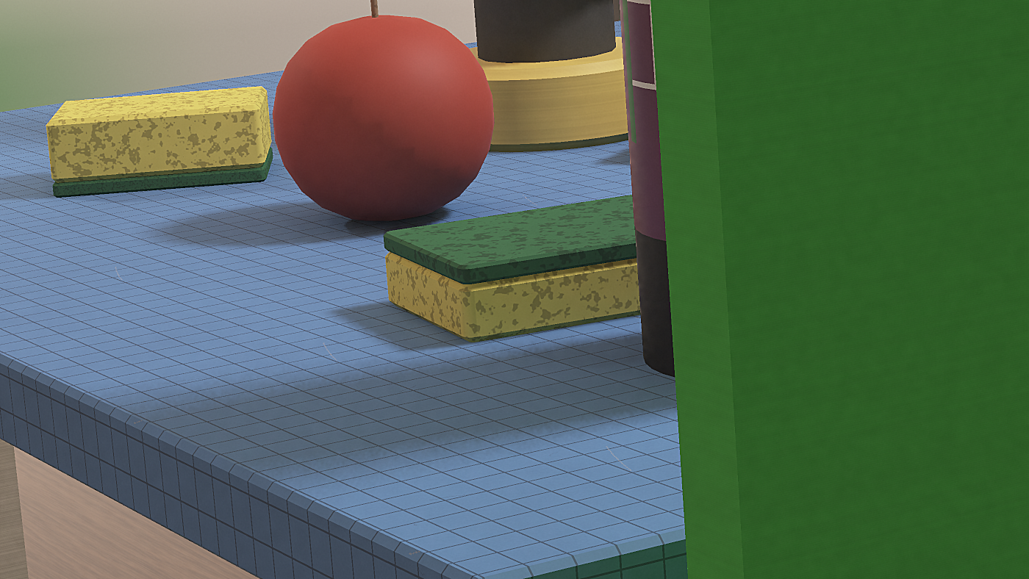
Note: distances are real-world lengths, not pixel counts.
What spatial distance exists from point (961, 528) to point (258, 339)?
40.0 centimetres

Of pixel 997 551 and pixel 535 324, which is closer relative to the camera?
pixel 997 551

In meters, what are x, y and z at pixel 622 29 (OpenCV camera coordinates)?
(0.031, -0.075, 0.873)

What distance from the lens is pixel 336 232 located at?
1.127 metres

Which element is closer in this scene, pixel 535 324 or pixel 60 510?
pixel 535 324

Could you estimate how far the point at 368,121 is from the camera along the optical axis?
1.099m

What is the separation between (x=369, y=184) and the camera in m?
1.108

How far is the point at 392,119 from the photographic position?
1.099m

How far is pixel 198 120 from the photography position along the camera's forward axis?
1.240m

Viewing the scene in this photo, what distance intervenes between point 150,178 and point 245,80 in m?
0.312

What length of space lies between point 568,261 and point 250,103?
336 millimetres

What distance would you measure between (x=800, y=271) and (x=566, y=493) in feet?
0.668

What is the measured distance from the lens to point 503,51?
128.5 cm

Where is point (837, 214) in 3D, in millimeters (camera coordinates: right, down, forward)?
(61, -14, 573)

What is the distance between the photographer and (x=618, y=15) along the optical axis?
335.2cm

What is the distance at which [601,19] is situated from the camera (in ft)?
4.229

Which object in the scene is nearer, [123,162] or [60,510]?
[123,162]

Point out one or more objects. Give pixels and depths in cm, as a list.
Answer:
- sponge (160,142): 124.1 cm
